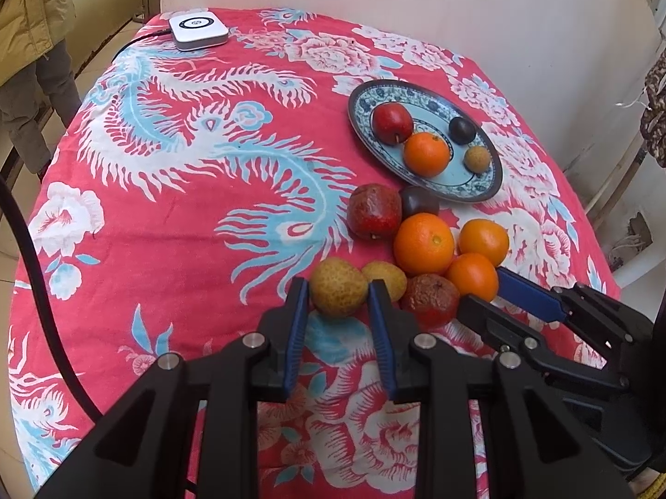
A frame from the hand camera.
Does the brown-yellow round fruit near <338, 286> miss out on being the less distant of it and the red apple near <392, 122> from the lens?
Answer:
no
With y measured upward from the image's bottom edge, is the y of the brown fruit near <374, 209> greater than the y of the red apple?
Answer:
no
